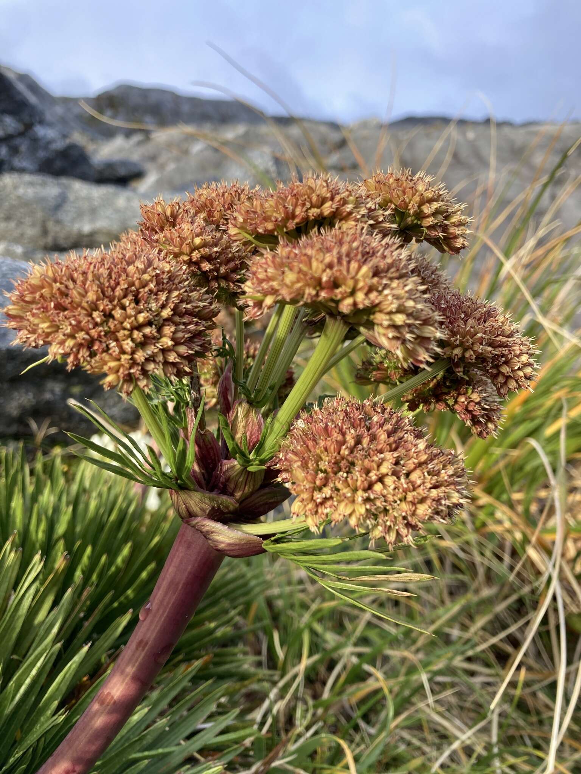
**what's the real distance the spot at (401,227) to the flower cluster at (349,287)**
Estimated: 5.7cm.

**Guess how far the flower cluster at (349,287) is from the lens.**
Its depth is about 19.4cm.

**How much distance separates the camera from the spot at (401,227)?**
The depth is 24.3cm.

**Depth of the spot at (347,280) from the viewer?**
Around 19.4cm.

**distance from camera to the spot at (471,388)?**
The spot at (471,388) sits about 23.5cm away.

